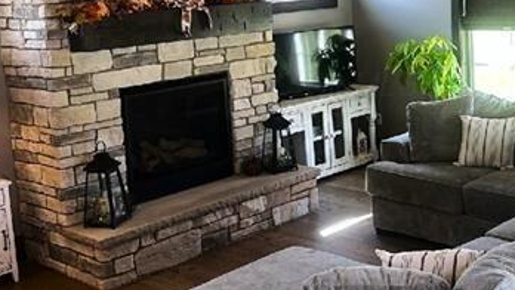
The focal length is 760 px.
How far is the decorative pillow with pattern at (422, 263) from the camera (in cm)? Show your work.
Edges: (375, 255), (483, 251)
Physical size ≈ 38.4 cm
Apparent size = sqrt((483 - 375)^2 + (255 - 251)^2) = 108 px
Distance from the camera = focal length * physical size / apparent size = 760 * 38.4 / 108 = 270.2 cm
